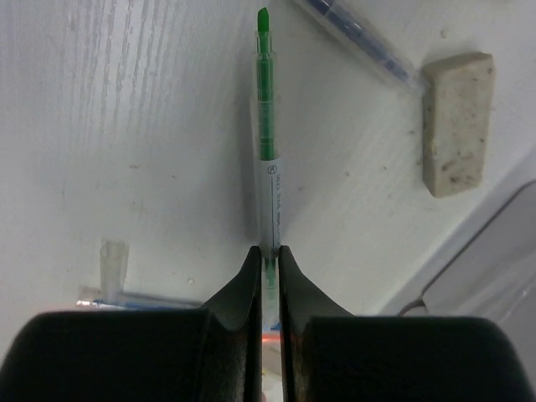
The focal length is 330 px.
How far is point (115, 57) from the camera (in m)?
0.10
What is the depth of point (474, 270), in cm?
16.4
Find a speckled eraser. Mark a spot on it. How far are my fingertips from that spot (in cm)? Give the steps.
Where the fingertips would meet: at (271, 245), depth ≈ 14.9 cm
Speckled eraser: at (458, 96), depth ≈ 11.3 cm
Ahead = object depth - fingertip depth = 11.3 - 14.9 = -3.6 cm
Right of the fingertips ≈ 6.5 cm
Down from the fingertips ≈ -5.6 cm
Straight-line distance = √(ahead² + right² + down²) = √((-3.6)² + 6.5² + (-5.6)²) = 9.3 cm
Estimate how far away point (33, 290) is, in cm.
16.0
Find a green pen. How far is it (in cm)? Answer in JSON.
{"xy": [263, 105], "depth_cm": 11.2}
